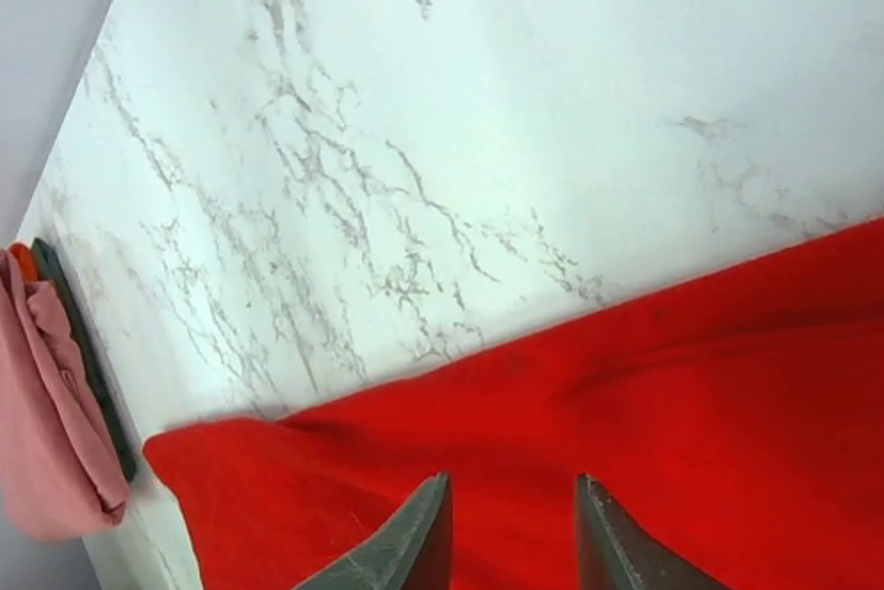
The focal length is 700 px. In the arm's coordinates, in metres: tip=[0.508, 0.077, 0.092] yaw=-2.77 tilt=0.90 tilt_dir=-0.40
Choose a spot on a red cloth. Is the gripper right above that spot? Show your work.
Red cloth: at (847, 421)
Where the gripper would land: (668, 422)
Gap right in the picture ≈ 0.047 m
Gap up in the picture ≈ 0.011 m
Picture right, in the arm's axes = (cos(yaw), sin(yaw)) = (cos(-2.77), sin(-2.77)) = (-0.932, -0.363)
Picture up, in the arm's axes = (-sin(yaw), cos(yaw)) = (0.363, -0.932)
Move = gap right * picture right + gap up * picture up = 0.047 * (-0.932, -0.363) + 0.011 * (0.363, -0.932) = (-0.040, -0.027) m
Target = tip + move = (0.508, 0.077) + (-0.040, -0.027) = (0.468, 0.050) m
Length of the move = sqrt((-0.040)^2 + (-0.027)^2) = 0.048 m
Lined up (within 0.02 m)? 0.048 >= 0.02, so no
